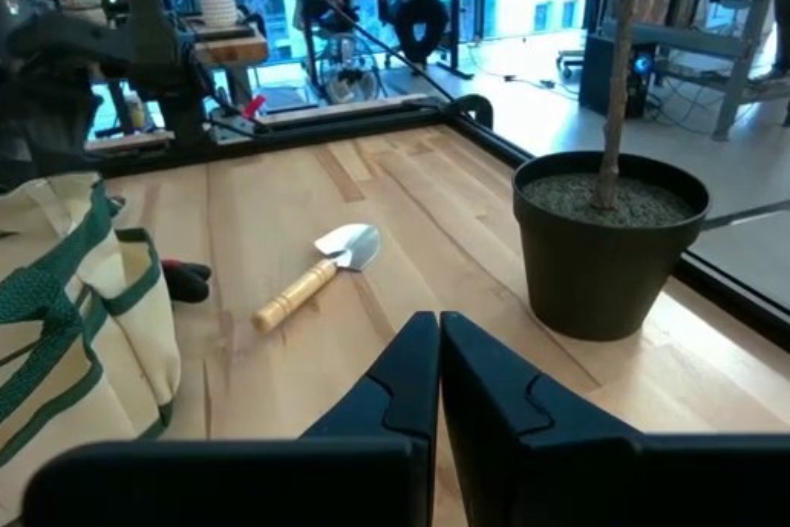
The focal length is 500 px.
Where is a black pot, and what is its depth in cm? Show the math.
Location: (608, 242)
Opposite edges: (524, 246), (686, 246)
Apparent size = 686 − 524 = 162 px
True size ≈ 9.6 cm
Depth = focal length × true size / apparent size = 500 × 9.6 / 162 = 29.6 cm
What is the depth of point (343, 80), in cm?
356.6
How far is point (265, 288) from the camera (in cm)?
40.9
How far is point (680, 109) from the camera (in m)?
3.22
